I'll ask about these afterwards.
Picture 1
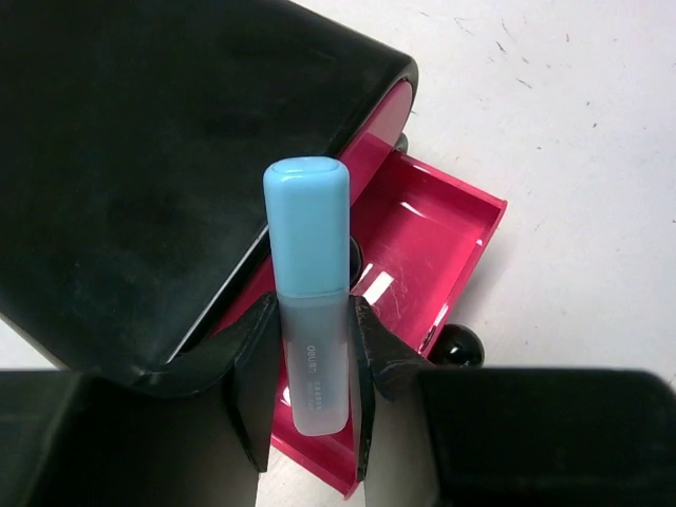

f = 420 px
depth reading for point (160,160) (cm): 16
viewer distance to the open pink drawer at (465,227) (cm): 25
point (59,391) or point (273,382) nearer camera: point (59,391)
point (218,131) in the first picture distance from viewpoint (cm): 16
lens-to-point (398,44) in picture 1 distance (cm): 39
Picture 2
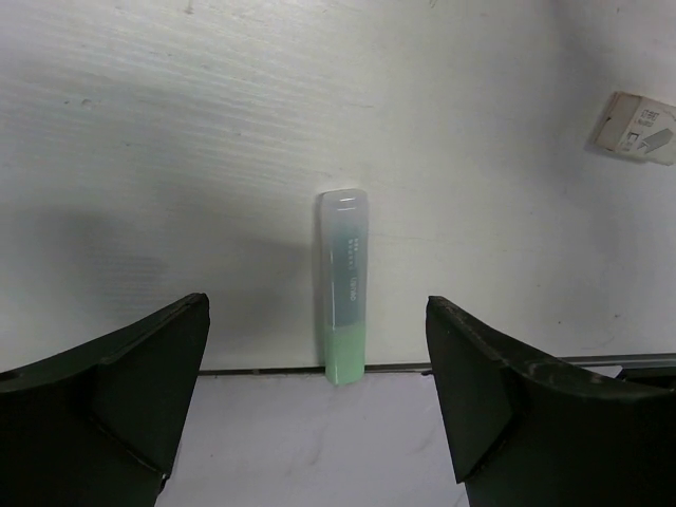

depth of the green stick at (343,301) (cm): 22
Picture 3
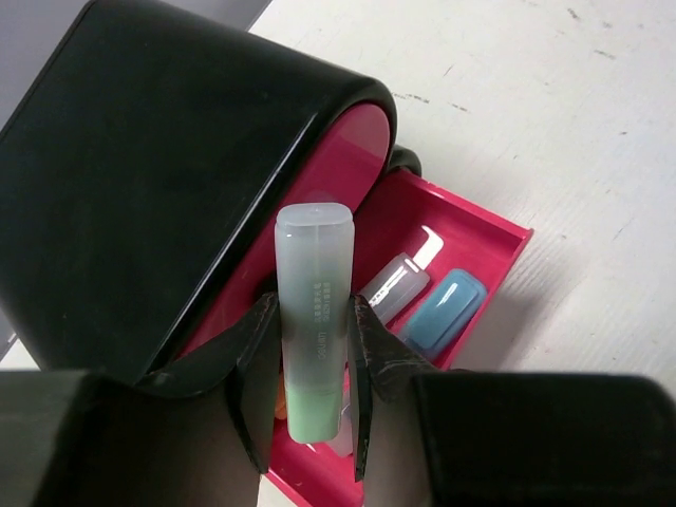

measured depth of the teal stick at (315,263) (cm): 12
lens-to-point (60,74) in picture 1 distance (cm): 18
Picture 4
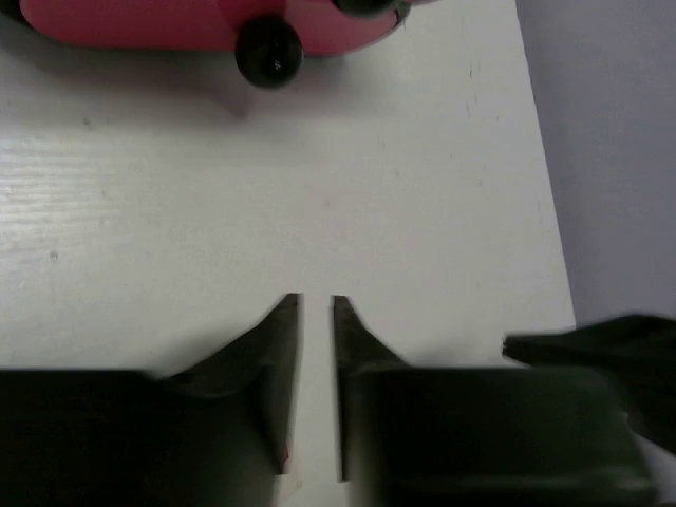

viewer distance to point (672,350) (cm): 17
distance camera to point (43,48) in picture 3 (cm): 37
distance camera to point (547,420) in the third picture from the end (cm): 6
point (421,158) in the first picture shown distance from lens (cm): 35
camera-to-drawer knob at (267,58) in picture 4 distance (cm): 18
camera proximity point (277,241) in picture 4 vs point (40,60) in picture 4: point (40,60) in picture 4
